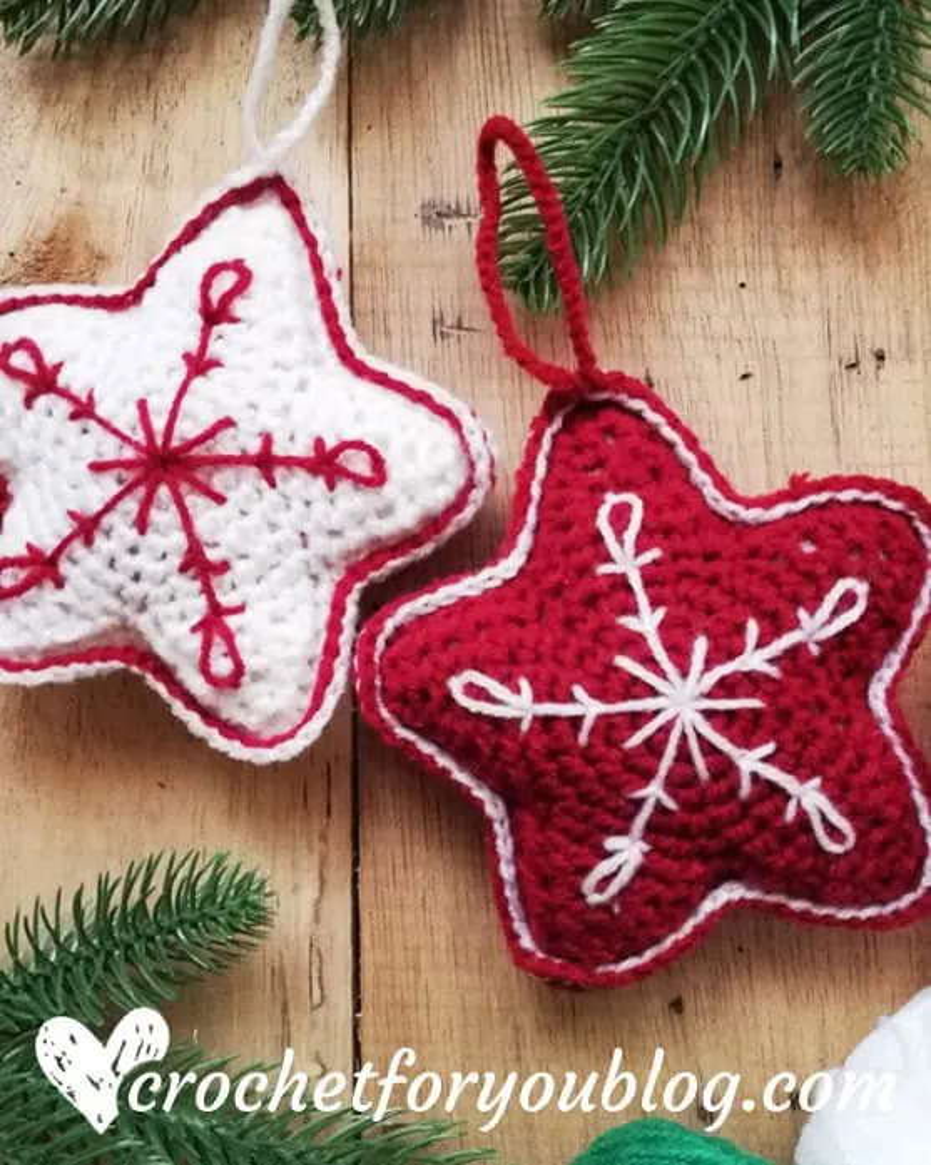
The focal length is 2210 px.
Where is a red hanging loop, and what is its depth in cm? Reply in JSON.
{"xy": [554, 248], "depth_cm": 39.6}
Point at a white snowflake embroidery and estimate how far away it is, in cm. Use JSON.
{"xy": [677, 704], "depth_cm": 39.1}
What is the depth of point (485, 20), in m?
0.43
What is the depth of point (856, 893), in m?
0.40
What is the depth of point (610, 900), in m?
0.40
